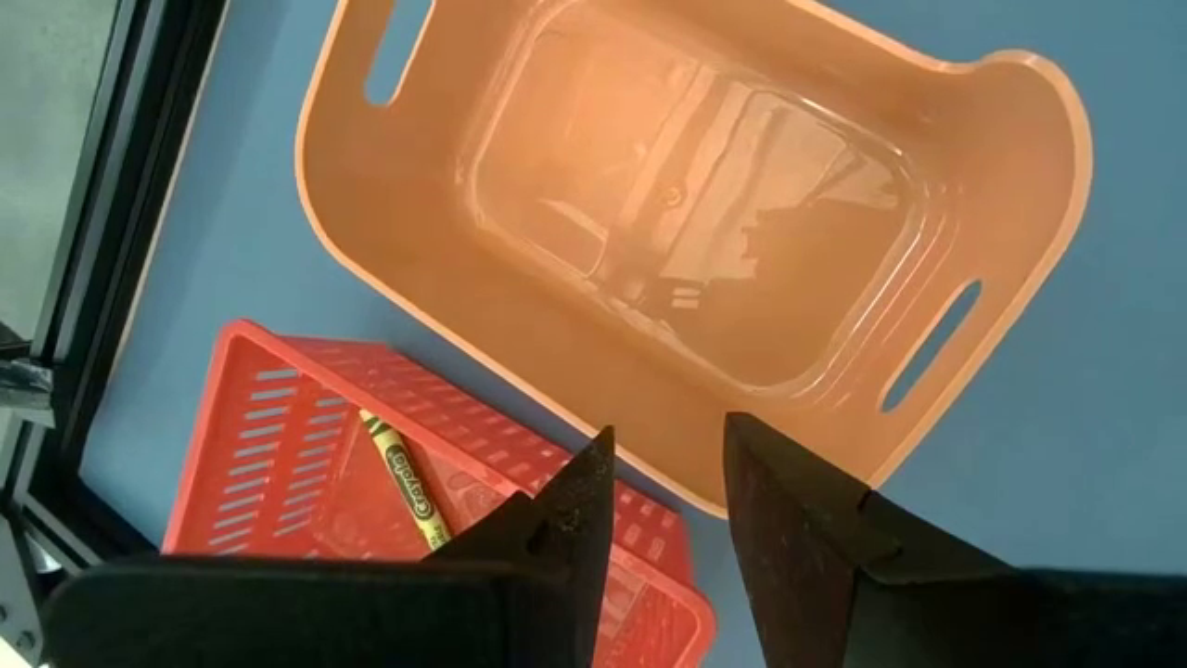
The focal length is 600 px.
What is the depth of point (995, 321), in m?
0.107
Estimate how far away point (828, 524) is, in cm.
6.6
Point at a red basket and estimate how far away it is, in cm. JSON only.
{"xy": [318, 446], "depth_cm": 22.2}
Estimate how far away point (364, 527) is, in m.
0.236
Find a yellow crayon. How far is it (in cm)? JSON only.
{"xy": [410, 477], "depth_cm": 21.9}
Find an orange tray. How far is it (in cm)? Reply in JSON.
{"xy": [705, 221], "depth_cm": 17.7}
